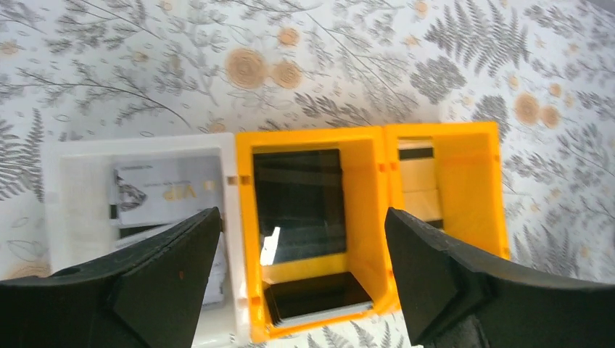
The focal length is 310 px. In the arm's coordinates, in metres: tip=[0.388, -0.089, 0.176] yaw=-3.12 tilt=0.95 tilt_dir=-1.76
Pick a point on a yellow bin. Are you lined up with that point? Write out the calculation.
Yellow bin: pixel (364, 260)
Spot straight below the gripper: (259, 203)
Error right in the picture ~ 0.096 m
Error up in the picture ~ -0.054 m
Picture right, in the arm's axes = (cos(yaw), sin(yaw)) = (cos(-3.12), sin(-3.12)) = (-1.000, -0.022)
Picture up, in the arm's axes = (-sin(yaw), cos(yaw)) = (0.022, -1.000)
Move = error right * picture right + error up * picture up = 0.096 * (-1.000, -0.022) + (-0.054) * (0.022, -1.000) = (-0.097, 0.052) m
New position = tip + move = (0.388, -0.089) + (-0.097, 0.052) = (0.291, -0.037) m
Length of the move = sqrt((-0.097)**2 + 0.052**2) = 0.110 m
Lined up (within 0.02 m)? 0.110 >= 0.02, so no
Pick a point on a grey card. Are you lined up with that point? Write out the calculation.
Grey card: pixel (167, 188)
Spot straight below the gripper: (259, 203)
Error right in the picture ~ -0.083 m
Error up in the picture ~ 0.014 m
Picture right, in the arm's axes = (cos(yaw), sin(yaw)) = (cos(-3.12), sin(-3.12)) = (-1.000, -0.022)
Picture up, in the arm's axes = (-sin(yaw), cos(yaw)) = (0.022, -1.000)
Move = error right * picture right + error up * picture up = -0.083 * (-1.000, -0.022) + 0.014 * (0.022, -1.000) = (0.083, -0.012) m
New position = tip + move = (0.388, -0.089) + (0.083, -0.012) = (0.471, -0.101) m
Length of the move = sqrt(0.083**2 + (-0.012)**2) = 0.084 m
Lined up (within 0.02 m)? 0.084 >= 0.02, so no
